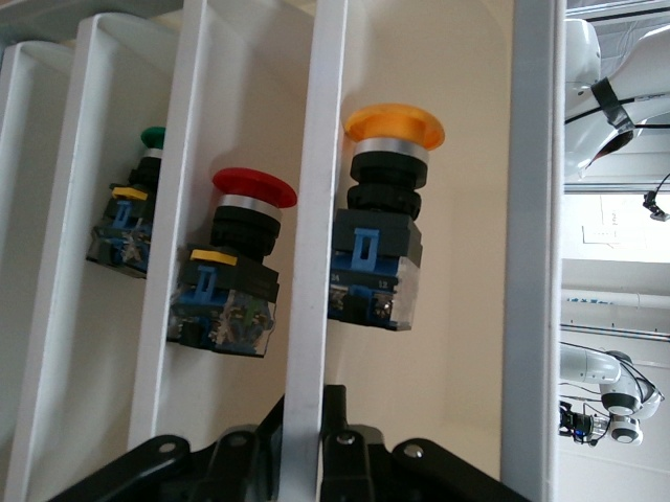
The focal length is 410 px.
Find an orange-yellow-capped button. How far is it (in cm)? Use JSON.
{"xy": [396, 120], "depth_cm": 14.7}
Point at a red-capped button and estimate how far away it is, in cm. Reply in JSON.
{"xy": [245, 182], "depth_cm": 17.2}
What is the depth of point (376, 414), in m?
0.308
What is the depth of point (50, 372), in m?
0.182
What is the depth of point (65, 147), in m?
0.190
